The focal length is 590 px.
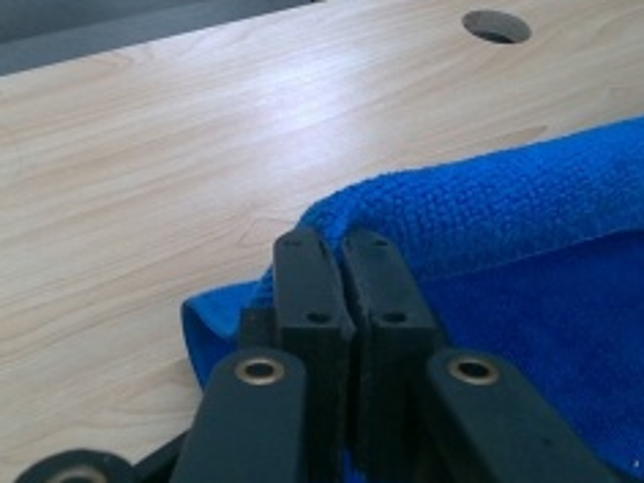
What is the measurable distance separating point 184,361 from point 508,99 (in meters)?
0.263

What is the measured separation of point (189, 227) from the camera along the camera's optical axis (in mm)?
275

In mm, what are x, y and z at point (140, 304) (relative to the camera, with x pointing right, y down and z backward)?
(-76, 26, -243)

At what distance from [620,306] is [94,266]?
0.745ft

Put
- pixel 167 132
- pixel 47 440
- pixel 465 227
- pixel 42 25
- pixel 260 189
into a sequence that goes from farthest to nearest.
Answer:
pixel 42 25 → pixel 167 132 → pixel 260 189 → pixel 47 440 → pixel 465 227

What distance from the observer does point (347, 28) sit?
0.418 m

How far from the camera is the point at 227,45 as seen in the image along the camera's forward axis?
1.274ft

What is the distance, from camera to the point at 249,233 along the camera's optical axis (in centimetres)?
27.7

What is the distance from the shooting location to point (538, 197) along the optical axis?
0.136 meters

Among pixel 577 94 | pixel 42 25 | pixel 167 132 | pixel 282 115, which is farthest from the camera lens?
pixel 42 25

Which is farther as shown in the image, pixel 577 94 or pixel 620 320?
pixel 577 94

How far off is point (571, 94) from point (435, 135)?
108mm

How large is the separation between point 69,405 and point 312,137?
190mm

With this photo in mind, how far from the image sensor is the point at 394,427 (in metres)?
0.077

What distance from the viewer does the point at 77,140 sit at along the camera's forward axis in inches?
12.13

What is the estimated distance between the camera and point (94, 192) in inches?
11.16

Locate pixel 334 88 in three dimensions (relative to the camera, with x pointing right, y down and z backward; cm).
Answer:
(0.7, -9.4, -36.6)

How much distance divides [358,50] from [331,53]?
0.75 inches

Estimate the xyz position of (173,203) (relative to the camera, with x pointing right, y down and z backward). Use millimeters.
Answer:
(-73, -19, -285)

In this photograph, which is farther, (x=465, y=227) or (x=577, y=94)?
(x=577, y=94)

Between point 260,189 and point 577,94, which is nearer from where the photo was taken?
point 260,189

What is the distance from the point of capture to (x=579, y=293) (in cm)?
25.7

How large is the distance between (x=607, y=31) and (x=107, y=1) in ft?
4.830
